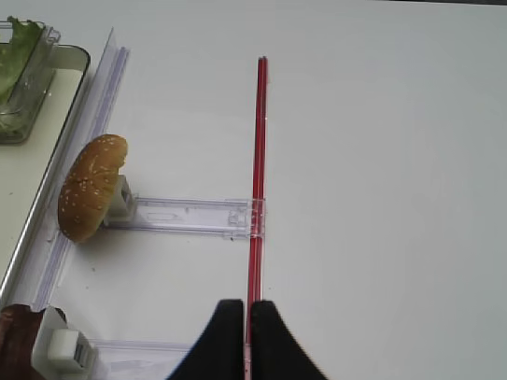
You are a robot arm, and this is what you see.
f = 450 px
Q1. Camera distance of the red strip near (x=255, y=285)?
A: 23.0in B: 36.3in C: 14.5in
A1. C: 14.5in

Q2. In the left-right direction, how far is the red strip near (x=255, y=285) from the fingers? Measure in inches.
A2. right 0.3in

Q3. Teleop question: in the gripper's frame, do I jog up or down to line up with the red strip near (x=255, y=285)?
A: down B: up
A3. A: down

